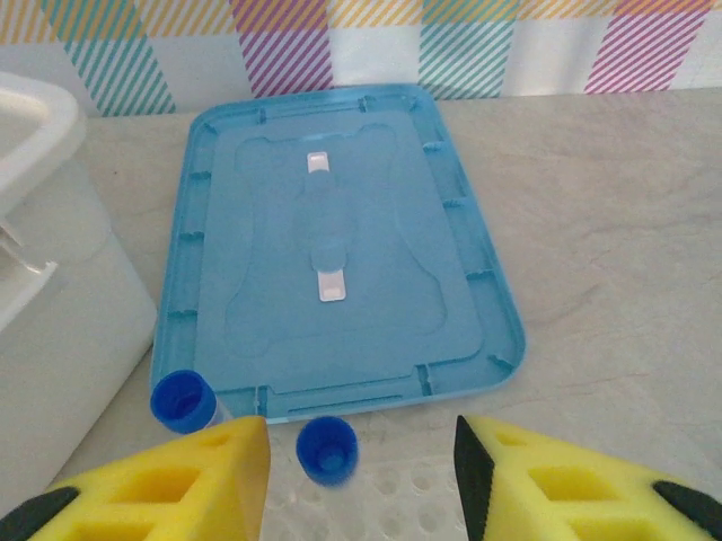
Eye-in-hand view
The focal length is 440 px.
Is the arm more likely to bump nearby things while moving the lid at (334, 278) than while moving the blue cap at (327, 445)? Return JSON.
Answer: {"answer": "yes"}
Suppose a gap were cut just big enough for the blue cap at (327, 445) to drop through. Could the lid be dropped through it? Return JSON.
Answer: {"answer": "no"}
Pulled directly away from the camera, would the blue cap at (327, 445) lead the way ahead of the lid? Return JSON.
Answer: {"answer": "no"}
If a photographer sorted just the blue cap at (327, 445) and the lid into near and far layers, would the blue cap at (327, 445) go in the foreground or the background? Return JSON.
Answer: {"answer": "the foreground"}
